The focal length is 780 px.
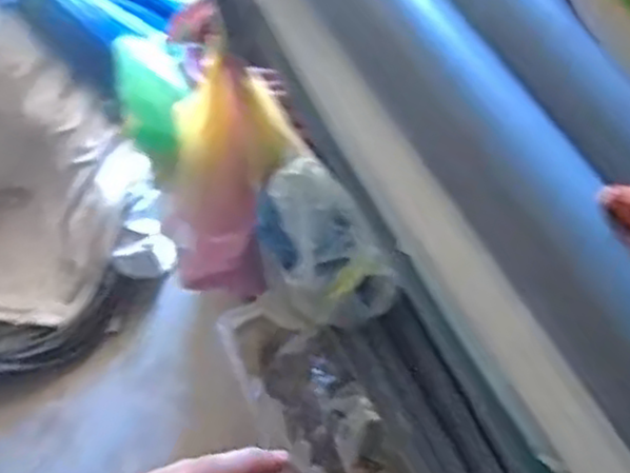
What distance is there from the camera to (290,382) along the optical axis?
1.441m

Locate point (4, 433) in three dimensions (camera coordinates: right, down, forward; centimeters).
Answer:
(-63.4, 40.5, 169.4)

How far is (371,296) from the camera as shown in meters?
1.007

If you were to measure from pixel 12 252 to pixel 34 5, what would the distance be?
527 mm

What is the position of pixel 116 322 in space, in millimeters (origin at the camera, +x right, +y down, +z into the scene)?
(-420, 184, 1729)

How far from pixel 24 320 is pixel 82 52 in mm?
575

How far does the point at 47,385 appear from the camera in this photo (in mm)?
1716

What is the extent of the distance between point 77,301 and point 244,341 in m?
0.448

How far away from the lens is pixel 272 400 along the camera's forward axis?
1.361 meters

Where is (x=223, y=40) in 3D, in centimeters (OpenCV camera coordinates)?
(-10.9, -23.8, 95.6)

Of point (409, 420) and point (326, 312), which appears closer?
point (326, 312)

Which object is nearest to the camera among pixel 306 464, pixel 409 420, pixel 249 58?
pixel 249 58

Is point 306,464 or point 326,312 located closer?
point 326,312

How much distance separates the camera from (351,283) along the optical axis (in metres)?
0.977

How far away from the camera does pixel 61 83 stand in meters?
1.717

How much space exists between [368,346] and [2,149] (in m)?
0.991

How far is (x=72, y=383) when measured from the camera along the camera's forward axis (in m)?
1.721

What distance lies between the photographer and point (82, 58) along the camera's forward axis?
1.699 metres

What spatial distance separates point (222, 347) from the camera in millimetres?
1496

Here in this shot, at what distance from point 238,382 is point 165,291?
1.258 ft

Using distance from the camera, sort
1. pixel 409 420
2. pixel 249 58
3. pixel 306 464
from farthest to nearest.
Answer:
pixel 306 464, pixel 409 420, pixel 249 58

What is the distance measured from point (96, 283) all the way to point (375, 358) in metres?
0.751
